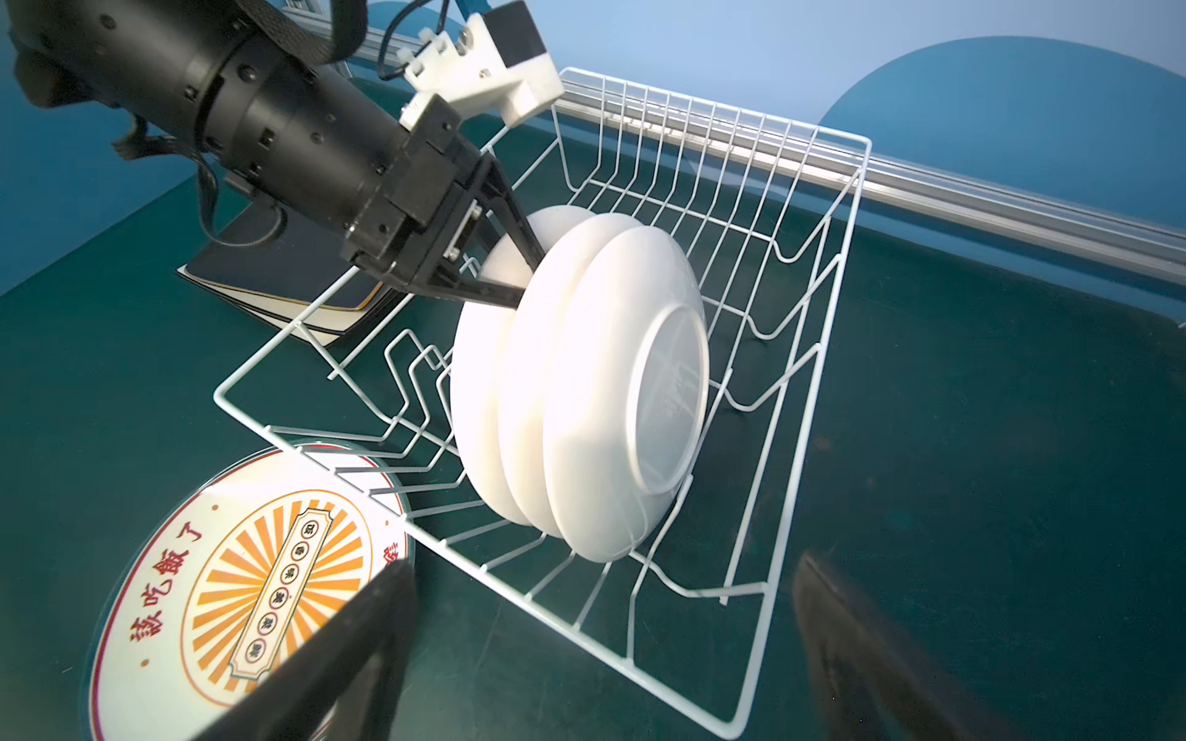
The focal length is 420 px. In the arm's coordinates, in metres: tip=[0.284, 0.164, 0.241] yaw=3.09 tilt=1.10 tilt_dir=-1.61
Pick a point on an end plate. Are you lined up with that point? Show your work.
End plate: pixel (477, 359)
Spot straight below the gripper: (598, 635)
Offset right in the image ≈ -0.057 m
Offset up in the image ≈ 0.098 m
Image right, in the arm's axes = (cos(yaw), sin(yaw)) = (cos(3.09), sin(3.09)) = (-0.999, 0.052)
Image up, in the arm's axes = (-sin(yaw), cos(yaw)) = (-0.052, -0.999)
Move = offset right * image right + offset up * image up = -0.057 * (-0.999, 0.052) + 0.098 * (-0.052, -0.999) = (0.052, -0.101) m
Target = tip + move = (0.284, 0.164) + (0.052, -0.101) = (0.336, 0.063) m
Distance to move = sqrt(0.052^2 + (-0.101)^2) = 0.114 m
Lined up (within 0.02 m)? 0.114 >= 0.02, so no
